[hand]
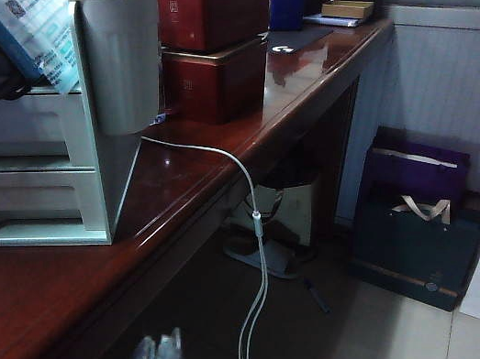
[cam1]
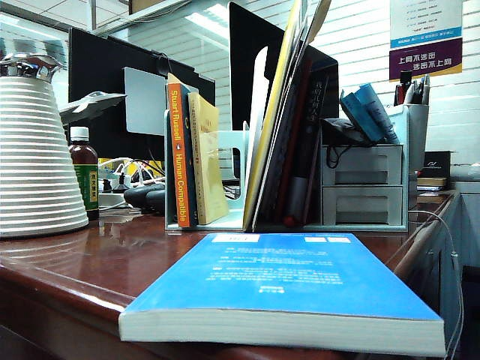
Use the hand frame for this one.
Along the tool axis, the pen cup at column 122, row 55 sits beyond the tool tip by 20.5 cm.
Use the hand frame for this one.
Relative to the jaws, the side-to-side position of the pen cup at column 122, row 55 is 3.5 cm left.
